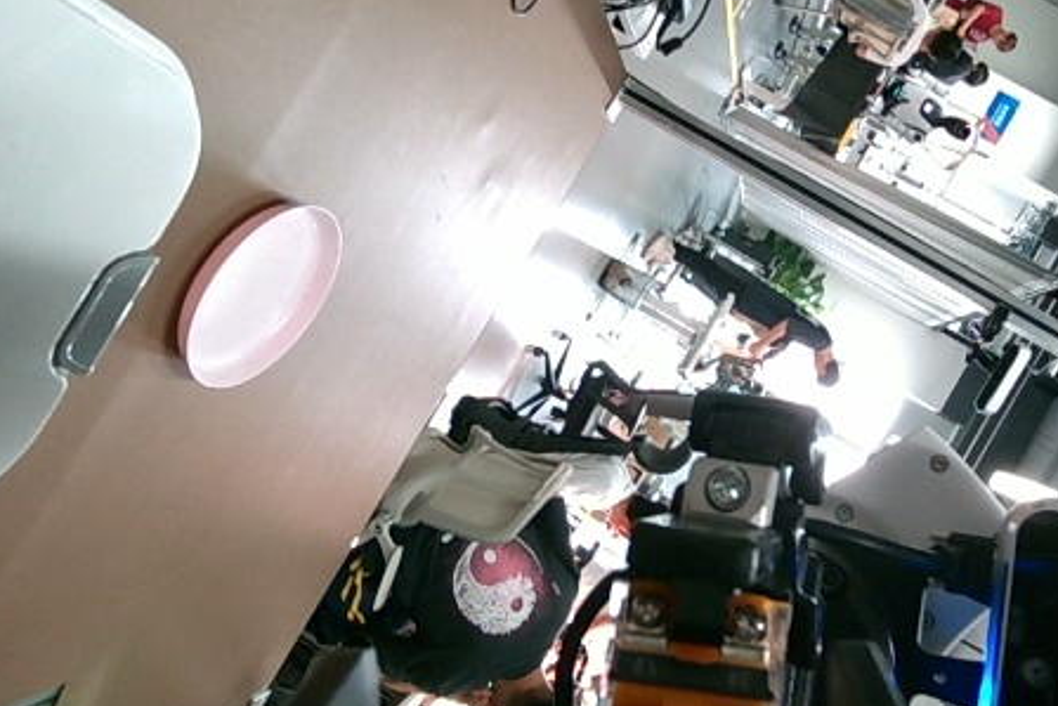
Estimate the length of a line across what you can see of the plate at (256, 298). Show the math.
Actual span ≈ 19.1 cm
Edge pixels: (195, 376), (321, 208)
Span in pixels = √((321 − 195)² + (376 − 208)²) = 210 px
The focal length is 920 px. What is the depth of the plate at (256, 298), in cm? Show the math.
Distance = focal length × actual span / span in pixels = 920 × 19.1 / 210 = 83.7 cm
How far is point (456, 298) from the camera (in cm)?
138.5
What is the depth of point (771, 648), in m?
0.237
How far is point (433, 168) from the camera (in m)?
1.068
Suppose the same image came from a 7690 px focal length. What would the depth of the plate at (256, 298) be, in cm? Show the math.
Distance = focal length × actual span / span in pixels = 7690 × 19.1 / 210 = 699.4 cm
